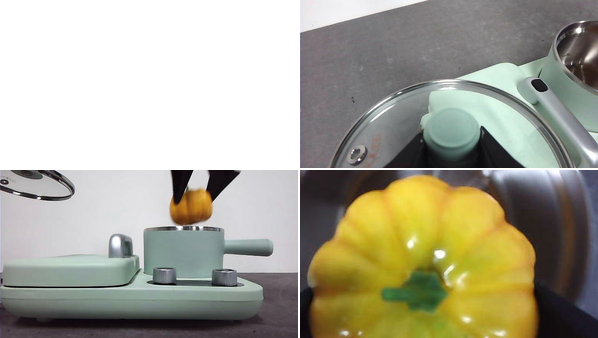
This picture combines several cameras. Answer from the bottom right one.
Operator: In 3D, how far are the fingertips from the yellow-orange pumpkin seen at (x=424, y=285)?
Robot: Looks like 2.6 centimeters.
